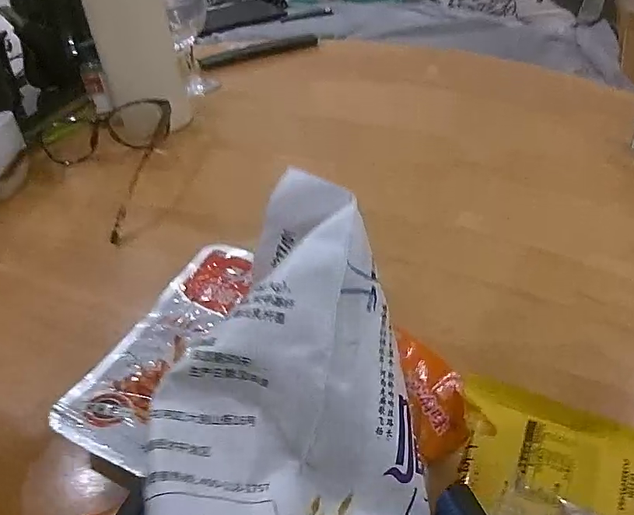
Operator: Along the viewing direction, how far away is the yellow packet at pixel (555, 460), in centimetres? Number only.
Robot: 13.2
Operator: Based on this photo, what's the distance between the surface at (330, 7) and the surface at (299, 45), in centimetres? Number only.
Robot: 92.7
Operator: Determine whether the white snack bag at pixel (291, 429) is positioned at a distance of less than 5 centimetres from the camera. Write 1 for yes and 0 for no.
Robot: 0
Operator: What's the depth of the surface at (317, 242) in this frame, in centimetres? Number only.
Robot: 11.6
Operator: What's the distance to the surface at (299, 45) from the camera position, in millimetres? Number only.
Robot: 584
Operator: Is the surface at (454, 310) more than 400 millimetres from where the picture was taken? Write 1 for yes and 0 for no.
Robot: 0
